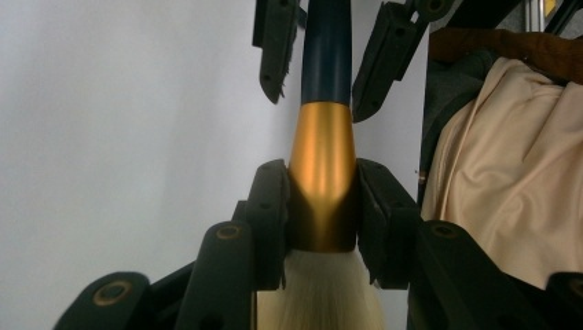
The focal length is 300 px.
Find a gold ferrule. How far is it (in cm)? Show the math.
Position in the image: (322, 161)
Edge pixels: (322, 250), (325, 102)
Span in pixels = √((325 - 322)² + (250 - 102)²) = 148 px
Real span ≈ 3.9 cm
Depth = focal length × real span / span in pixels = 300 × 3.9 / 148 = 7.9 cm
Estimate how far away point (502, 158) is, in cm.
26.1
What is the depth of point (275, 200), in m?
0.073
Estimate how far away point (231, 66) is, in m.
0.195
